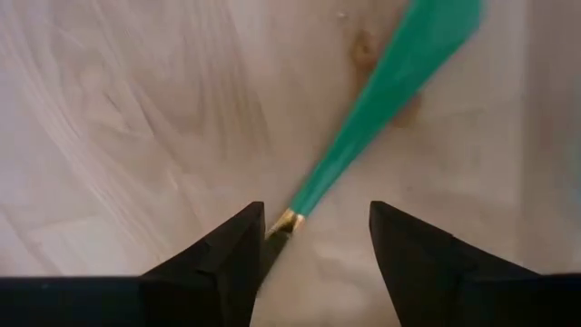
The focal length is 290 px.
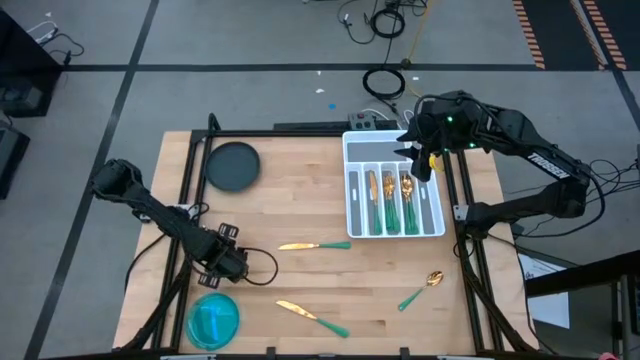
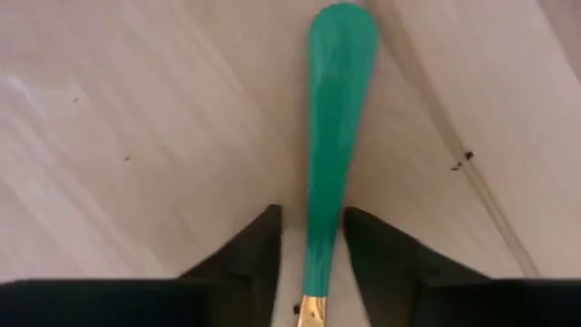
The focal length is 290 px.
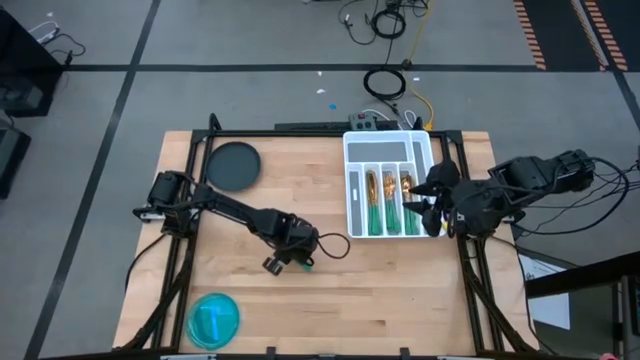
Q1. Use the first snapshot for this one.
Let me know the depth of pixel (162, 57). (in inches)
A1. 4.4 inches

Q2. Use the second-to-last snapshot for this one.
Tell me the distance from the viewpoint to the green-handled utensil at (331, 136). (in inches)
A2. 2.9 inches

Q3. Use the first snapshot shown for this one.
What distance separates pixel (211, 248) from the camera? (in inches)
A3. 2.7 inches

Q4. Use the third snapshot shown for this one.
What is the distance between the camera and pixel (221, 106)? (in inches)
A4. 2.9 inches

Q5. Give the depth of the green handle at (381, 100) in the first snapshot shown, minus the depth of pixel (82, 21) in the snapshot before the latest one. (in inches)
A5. 1.7 inches

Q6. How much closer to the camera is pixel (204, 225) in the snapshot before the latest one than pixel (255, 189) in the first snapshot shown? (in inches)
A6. 2.2 inches

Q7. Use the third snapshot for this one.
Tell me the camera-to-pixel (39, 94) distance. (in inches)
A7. 2.8 inches

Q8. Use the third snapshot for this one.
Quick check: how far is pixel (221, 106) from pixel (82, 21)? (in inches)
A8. 1.5 inches

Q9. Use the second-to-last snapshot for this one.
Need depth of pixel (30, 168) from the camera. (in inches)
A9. 3.0 inches

